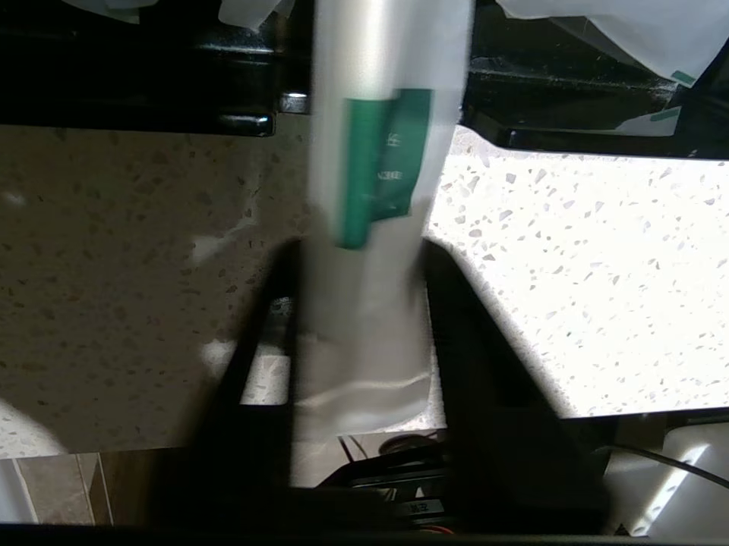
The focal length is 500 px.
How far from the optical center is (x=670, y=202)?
0.610 ft

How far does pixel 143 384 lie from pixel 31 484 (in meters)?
0.500

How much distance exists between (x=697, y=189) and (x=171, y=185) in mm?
181

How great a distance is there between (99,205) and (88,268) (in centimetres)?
2.2

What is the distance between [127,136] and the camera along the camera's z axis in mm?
125

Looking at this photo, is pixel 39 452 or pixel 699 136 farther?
pixel 39 452

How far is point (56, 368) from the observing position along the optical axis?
15.6 centimetres

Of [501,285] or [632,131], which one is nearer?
[632,131]

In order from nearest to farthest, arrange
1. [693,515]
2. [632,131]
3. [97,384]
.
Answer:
[632,131] → [97,384] → [693,515]

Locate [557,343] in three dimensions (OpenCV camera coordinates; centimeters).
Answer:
(7.9, 2.9, 20.9)

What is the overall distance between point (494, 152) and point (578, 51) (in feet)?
0.114

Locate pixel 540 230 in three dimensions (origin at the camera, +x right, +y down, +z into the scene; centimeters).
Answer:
(6.1, -1.5, 17.7)

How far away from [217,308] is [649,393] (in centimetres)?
20.7

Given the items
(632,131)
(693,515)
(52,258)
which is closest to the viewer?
(632,131)

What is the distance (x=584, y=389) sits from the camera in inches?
9.04

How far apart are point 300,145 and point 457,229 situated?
6.1 cm

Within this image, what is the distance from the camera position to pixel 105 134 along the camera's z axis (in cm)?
12.4

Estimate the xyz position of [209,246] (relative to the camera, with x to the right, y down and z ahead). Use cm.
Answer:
(-4.8, -0.8, 14.8)

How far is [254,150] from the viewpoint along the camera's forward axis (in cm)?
13.6

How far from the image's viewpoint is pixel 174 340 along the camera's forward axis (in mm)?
162

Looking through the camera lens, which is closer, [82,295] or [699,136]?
[699,136]

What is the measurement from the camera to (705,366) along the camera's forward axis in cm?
24.2

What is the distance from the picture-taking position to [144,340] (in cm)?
15.9
